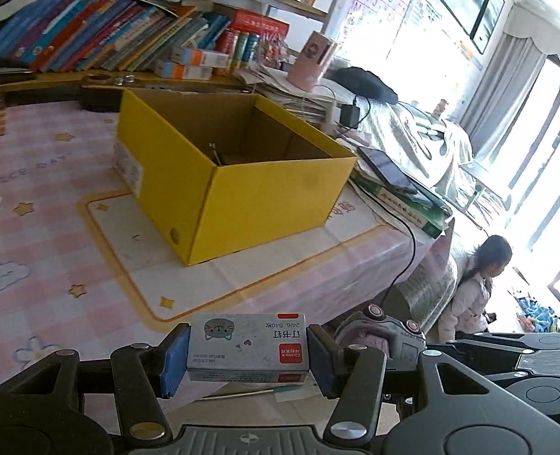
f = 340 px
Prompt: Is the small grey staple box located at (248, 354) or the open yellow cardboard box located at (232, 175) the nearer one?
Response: the small grey staple box

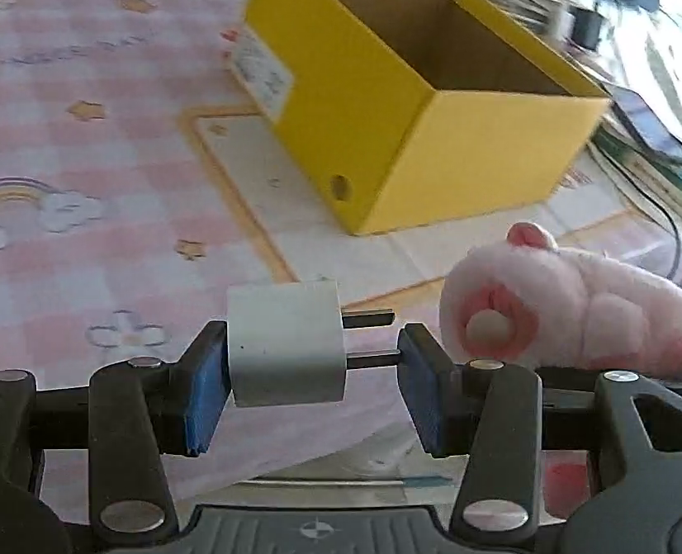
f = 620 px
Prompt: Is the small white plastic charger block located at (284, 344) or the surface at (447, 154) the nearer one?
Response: the small white plastic charger block located at (284, 344)

